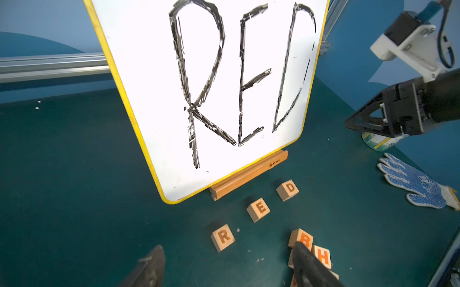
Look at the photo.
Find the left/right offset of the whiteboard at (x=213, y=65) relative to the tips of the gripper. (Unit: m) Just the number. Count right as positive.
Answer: -0.017
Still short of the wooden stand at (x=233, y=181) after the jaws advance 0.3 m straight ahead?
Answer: no
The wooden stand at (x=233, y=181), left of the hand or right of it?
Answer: right
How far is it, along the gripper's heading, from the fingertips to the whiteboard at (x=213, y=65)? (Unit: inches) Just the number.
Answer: 6.3
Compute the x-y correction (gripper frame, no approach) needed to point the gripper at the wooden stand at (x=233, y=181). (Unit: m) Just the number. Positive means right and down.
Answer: [0.012, 0.086]
